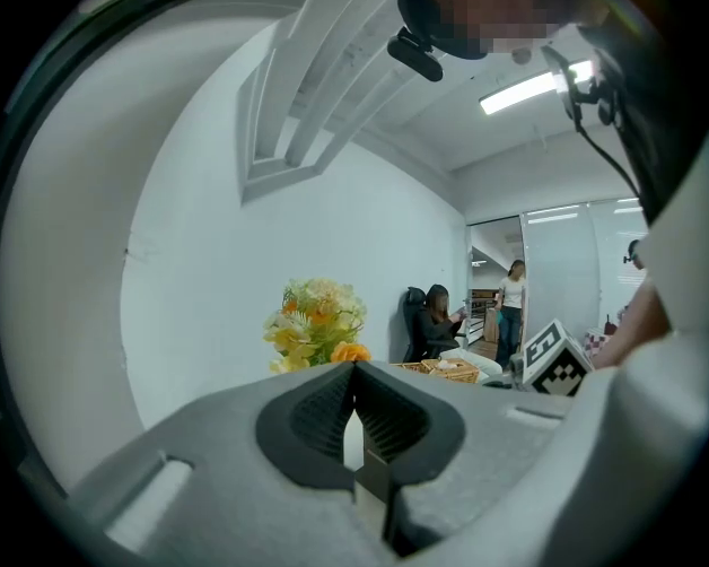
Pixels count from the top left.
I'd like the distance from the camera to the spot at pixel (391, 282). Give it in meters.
1.62
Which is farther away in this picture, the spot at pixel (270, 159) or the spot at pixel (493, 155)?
spot at pixel (493, 155)
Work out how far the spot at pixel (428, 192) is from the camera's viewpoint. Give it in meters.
2.06
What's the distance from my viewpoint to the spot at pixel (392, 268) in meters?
1.63
